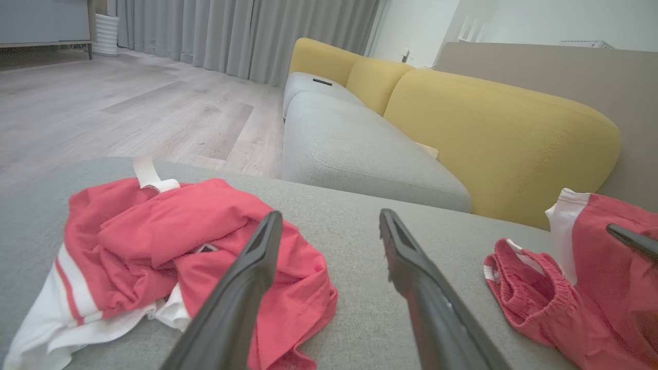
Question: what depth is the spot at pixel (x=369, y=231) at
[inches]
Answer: 13.8

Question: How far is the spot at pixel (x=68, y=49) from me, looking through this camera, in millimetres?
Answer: 2221

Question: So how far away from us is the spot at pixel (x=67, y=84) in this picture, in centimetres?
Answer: 149.0

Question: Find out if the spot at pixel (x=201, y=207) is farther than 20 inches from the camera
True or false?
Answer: false

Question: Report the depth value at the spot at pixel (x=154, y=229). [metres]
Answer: 0.192

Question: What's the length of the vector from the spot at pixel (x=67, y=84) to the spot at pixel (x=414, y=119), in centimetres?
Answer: 212.4

